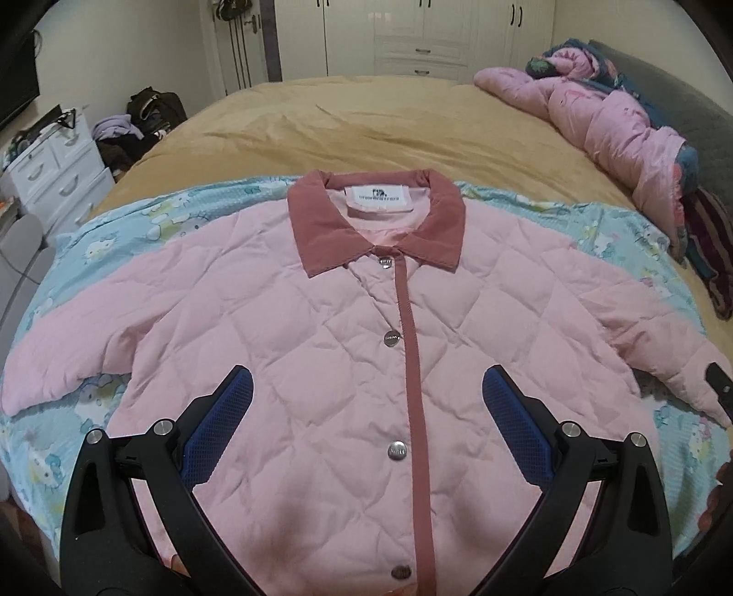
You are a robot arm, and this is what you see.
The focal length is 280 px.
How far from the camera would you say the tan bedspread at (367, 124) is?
626 millimetres.
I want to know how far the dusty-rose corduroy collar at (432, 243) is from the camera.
313 millimetres.
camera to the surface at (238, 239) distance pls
318 millimetres.
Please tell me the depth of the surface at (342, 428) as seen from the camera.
195 millimetres.
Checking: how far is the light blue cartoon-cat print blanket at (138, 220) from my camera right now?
393 millimetres.
